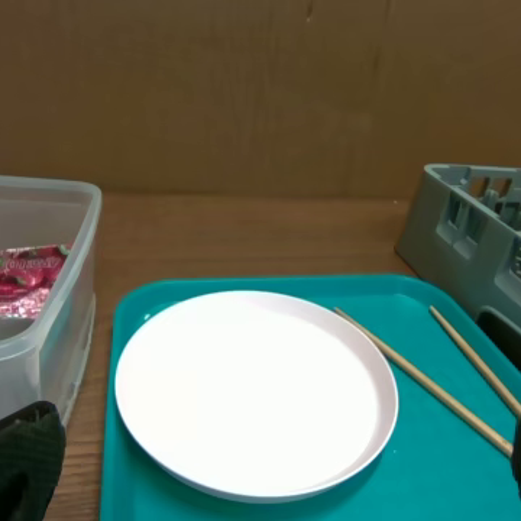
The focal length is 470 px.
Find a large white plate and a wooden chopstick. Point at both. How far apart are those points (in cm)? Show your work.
Large white plate: pixel (258, 397), depth: about 32.0 cm
Wooden chopstick: pixel (420, 377), depth: about 36.0 cm
Offset in the image plane: about 12.2 cm
Depth offset = 36.0 - 32.0 = 4.0 cm
Straight-line distance = sqrt(offset in the image plane^2 + depth offset^2) = sqrt(12.2^2 + 4.0^2) = 12.8 cm
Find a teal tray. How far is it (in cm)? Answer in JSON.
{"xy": [439, 476], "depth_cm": 29.0}
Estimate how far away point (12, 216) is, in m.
0.34
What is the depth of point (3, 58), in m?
0.49
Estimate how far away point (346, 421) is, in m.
0.31
